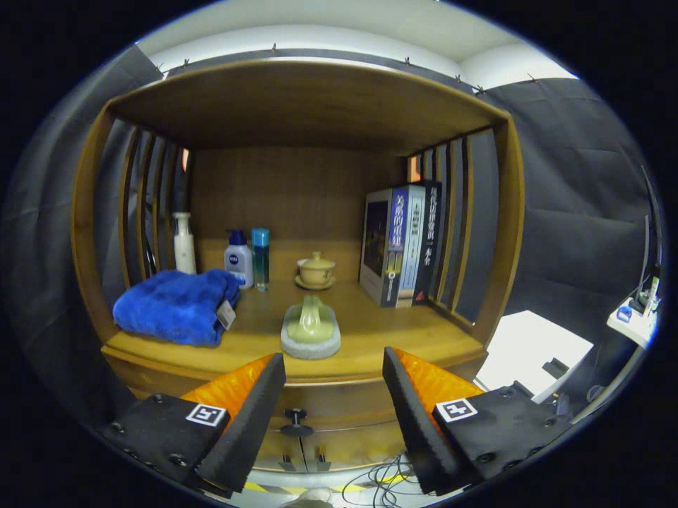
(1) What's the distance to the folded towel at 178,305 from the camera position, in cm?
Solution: 24.6 cm
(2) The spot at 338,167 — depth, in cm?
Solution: 52.8 cm
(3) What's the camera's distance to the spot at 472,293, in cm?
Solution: 102.0 cm
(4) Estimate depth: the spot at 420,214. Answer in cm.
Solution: 39.3 cm
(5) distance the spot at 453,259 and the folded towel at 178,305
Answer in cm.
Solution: 44.7 cm
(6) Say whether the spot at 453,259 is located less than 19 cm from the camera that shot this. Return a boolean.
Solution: False
